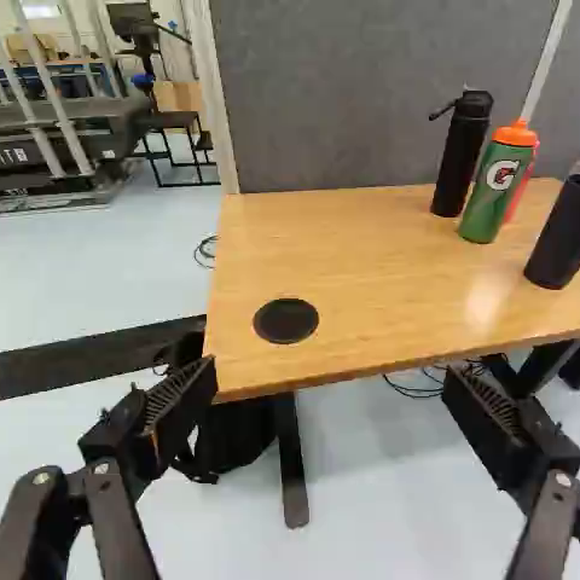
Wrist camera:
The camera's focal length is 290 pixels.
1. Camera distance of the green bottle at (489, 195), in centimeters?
54.6 cm
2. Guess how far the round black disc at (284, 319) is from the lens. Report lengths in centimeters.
41.4 cm
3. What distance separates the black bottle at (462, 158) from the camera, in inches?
24.3 in
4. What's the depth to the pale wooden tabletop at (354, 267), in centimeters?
52.7 cm
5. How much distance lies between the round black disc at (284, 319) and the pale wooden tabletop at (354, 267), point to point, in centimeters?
18.1 cm
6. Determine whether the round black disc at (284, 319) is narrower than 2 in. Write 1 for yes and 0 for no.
0
